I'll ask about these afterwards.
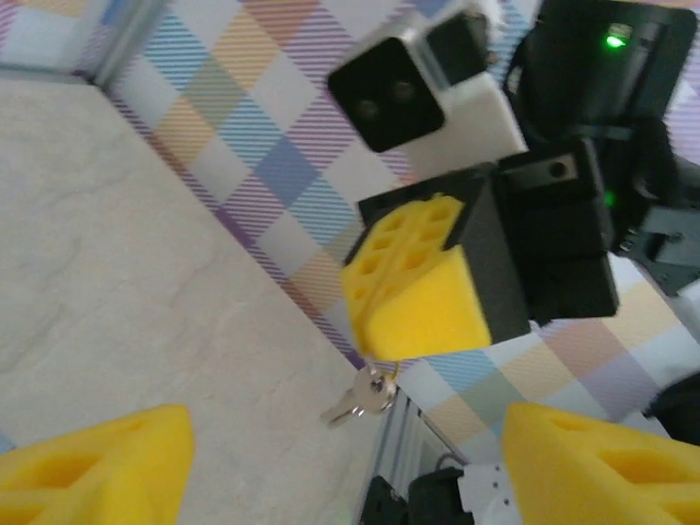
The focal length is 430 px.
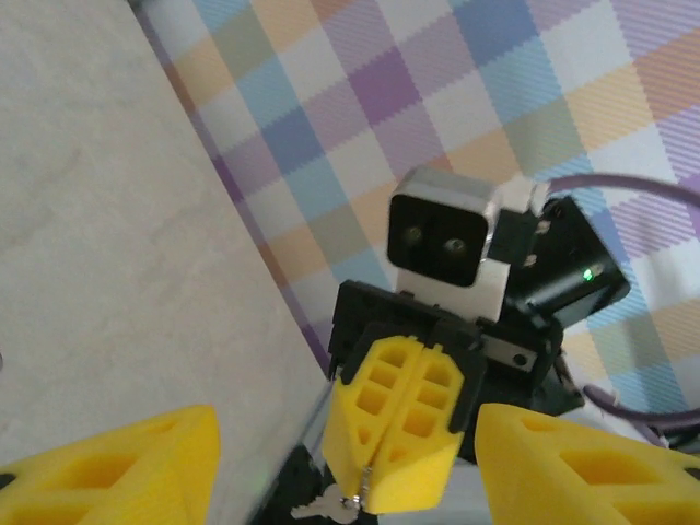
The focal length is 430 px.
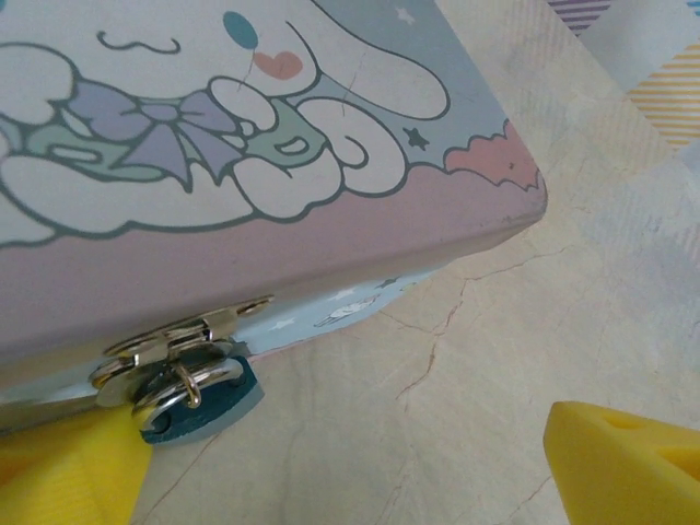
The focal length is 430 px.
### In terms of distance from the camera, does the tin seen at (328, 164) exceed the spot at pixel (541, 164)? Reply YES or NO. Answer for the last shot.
NO

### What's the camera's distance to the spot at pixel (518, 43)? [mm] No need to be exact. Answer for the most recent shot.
353

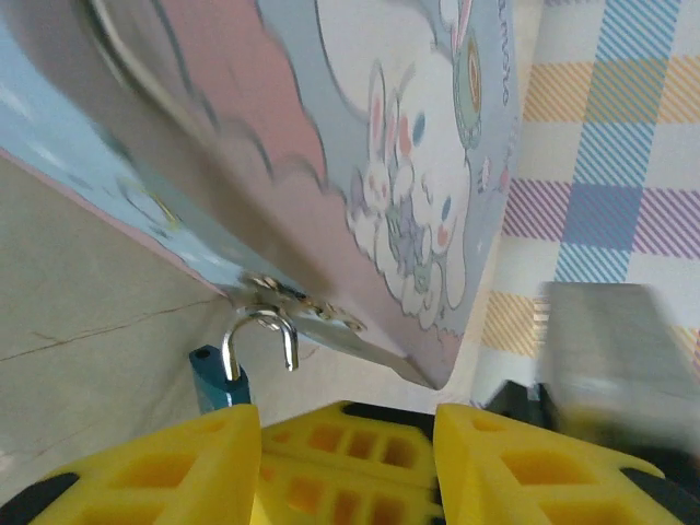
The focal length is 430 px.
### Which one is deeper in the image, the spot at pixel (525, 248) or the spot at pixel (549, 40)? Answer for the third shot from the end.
spot at pixel (549, 40)

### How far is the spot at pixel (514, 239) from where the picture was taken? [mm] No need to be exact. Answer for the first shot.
171

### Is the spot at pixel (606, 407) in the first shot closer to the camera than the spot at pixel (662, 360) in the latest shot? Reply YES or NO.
NO

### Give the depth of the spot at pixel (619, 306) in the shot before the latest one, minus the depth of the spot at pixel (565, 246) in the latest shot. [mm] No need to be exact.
-378

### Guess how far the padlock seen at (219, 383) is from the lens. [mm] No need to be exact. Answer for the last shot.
127

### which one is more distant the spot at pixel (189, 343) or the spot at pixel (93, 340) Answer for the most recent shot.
spot at pixel (189, 343)

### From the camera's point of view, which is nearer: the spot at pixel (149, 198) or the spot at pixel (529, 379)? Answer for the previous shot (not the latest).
spot at pixel (149, 198)

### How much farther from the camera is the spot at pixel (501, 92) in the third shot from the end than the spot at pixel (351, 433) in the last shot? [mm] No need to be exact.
484

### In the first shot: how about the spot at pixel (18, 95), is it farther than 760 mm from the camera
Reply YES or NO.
NO

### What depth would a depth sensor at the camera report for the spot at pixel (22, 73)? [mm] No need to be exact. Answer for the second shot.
457

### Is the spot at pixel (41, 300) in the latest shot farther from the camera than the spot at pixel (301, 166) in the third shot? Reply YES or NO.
YES

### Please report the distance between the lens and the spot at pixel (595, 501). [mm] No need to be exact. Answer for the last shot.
57

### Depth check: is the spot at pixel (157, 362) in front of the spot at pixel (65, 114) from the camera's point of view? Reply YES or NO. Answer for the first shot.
YES

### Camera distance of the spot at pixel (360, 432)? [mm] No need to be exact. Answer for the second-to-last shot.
131

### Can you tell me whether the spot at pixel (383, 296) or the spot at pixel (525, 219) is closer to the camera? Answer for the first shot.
spot at pixel (383, 296)

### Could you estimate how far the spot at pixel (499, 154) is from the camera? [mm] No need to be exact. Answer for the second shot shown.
644

